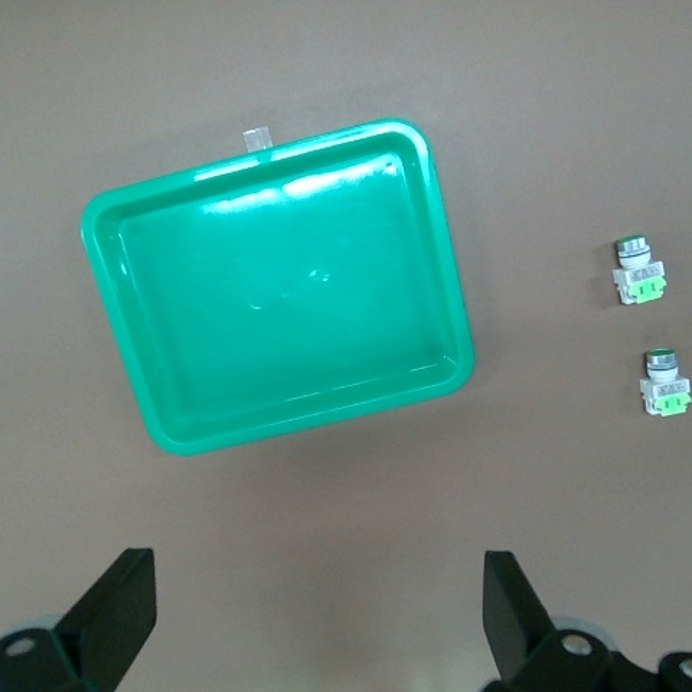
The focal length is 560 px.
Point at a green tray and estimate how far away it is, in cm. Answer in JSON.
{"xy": [276, 286], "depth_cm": 55.4}
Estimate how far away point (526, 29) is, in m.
0.508
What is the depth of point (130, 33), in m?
0.506
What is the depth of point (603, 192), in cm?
53.9
